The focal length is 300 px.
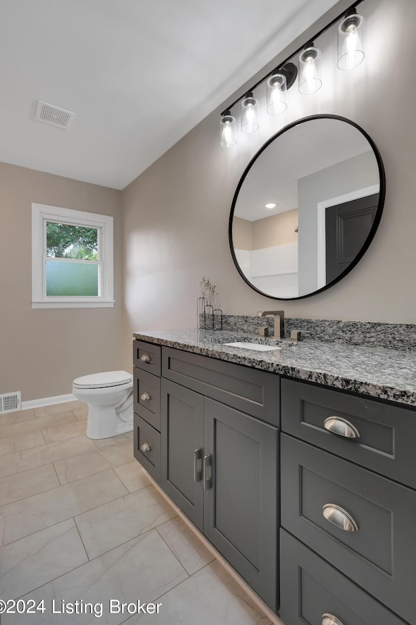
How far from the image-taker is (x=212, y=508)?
4.11 ft

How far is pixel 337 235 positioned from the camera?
4.63 feet

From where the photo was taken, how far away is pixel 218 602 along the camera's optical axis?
113cm

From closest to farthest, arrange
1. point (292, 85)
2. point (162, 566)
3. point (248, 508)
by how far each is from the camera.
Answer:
point (248, 508)
point (162, 566)
point (292, 85)

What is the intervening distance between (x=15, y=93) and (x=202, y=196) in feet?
4.70

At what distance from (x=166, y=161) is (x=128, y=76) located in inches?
36.0

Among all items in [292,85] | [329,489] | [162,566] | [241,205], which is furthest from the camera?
[241,205]

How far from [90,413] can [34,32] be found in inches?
99.9

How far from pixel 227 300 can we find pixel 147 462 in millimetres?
1138

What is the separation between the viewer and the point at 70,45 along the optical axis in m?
1.68

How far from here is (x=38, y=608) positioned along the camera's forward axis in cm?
111

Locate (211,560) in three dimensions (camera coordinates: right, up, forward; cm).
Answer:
(1, -107, 131)

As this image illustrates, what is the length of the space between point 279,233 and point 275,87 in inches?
29.4

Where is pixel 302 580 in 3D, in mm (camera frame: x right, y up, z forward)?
(277, -786, 886)

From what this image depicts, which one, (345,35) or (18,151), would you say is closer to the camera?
(345,35)

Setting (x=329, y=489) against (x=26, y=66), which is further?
(x=26, y=66)

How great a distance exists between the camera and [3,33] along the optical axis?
1608 mm

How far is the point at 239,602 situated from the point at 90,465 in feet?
4.37

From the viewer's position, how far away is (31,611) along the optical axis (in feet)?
3.61

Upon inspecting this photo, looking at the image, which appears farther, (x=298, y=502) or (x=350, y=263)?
(x=350, y=263)

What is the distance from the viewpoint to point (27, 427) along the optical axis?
271 cm

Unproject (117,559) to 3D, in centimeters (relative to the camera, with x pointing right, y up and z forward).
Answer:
(-40, -108, 131)

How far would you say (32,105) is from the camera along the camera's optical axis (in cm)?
218
